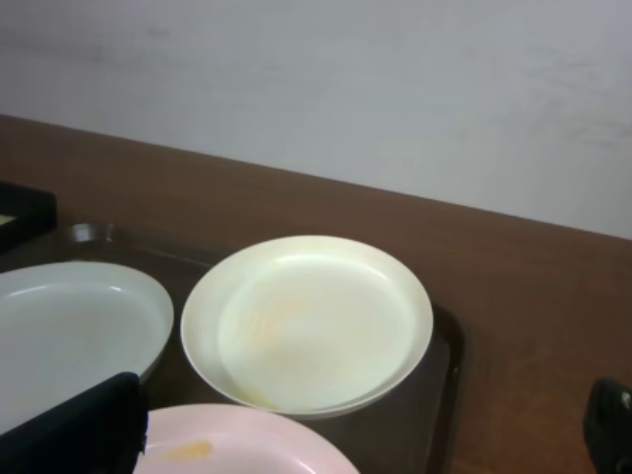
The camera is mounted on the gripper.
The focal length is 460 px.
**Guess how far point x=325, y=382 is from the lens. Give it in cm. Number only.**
32.7

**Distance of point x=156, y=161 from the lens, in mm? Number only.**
716

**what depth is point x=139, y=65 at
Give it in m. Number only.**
0.728

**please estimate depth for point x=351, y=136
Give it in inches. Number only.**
25.2

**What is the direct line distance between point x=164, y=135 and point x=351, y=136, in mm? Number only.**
323

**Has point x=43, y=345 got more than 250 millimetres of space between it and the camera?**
Yep.

